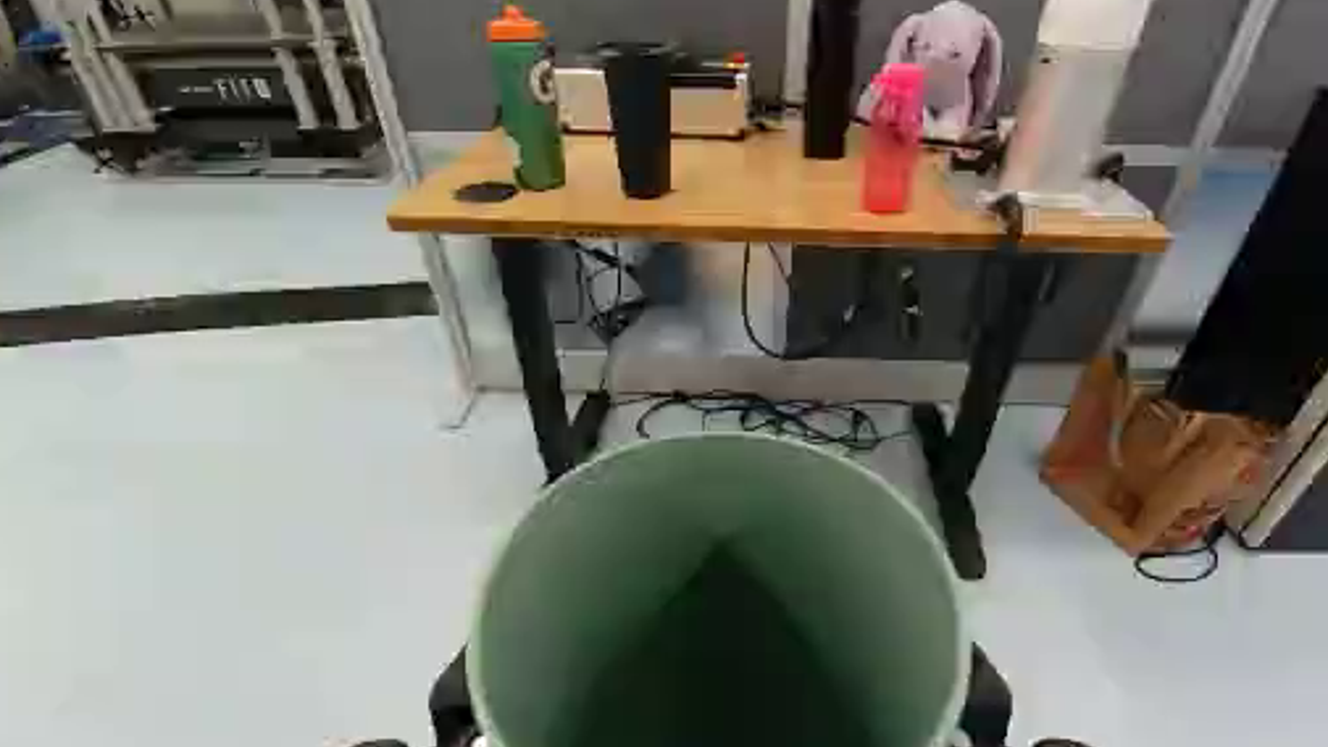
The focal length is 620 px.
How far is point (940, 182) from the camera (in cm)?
96.6
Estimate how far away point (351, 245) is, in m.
2.471
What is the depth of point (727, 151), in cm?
110.0
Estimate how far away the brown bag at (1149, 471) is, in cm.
125.2
